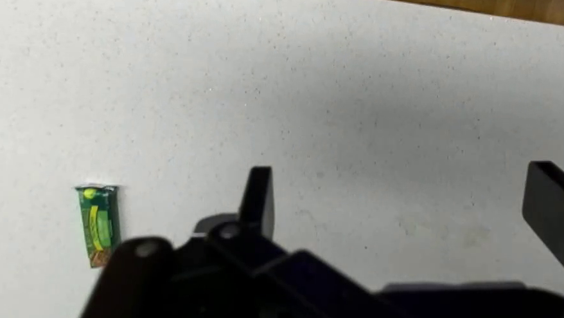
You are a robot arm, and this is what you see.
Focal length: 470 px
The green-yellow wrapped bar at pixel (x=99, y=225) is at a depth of 63.3cm.
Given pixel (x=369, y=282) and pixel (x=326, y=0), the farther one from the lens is pixel (x=369, y=282).
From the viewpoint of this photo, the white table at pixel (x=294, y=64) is 56.6cm away.
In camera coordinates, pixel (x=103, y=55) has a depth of 56.9cm.
